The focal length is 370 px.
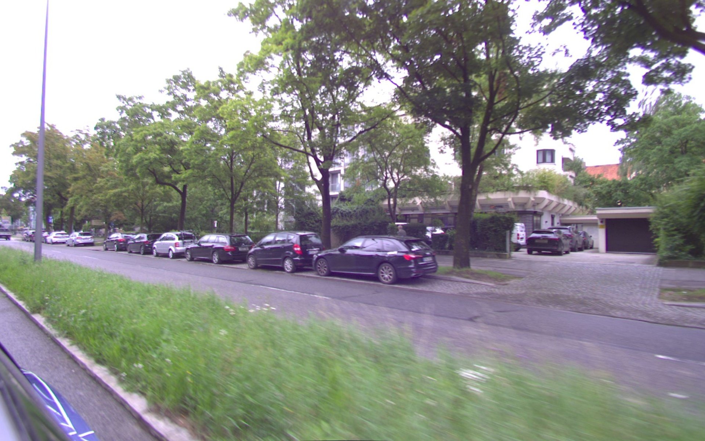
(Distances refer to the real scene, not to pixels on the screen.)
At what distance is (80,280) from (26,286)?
878 millimetres

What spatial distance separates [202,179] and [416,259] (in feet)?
69.6

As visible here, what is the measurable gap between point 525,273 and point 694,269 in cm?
617

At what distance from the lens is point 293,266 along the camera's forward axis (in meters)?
14.1

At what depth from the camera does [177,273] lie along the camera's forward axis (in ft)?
45.1

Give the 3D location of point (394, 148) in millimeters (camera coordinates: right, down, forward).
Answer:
(2912, -4222, 22492)

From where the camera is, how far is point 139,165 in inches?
965

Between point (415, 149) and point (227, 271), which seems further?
point (415, 149)

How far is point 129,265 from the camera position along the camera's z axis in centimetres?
1738

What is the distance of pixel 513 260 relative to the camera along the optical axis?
17.6 metres

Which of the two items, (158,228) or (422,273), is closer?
(422,273)

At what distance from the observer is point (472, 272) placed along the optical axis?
12.3 metres

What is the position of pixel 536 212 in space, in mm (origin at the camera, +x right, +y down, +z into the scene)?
(14340, -527, 27778)

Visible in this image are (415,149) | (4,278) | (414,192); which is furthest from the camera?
(414,192)

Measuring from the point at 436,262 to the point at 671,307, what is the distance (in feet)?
18.1

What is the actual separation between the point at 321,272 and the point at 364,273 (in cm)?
206

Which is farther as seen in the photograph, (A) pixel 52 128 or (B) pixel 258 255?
(A) pixel 52 128

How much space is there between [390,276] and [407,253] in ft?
2.86

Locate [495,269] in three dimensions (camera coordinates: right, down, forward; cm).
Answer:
(566, 187, 1396)

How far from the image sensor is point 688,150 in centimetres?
3758

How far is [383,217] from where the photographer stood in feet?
79.7

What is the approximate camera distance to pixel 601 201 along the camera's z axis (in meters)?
41.3

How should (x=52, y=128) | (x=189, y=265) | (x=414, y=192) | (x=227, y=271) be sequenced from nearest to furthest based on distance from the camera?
(x=227, y=271)
(x=189, y=265)
(x=414, y=192)
(x=52, y=128)
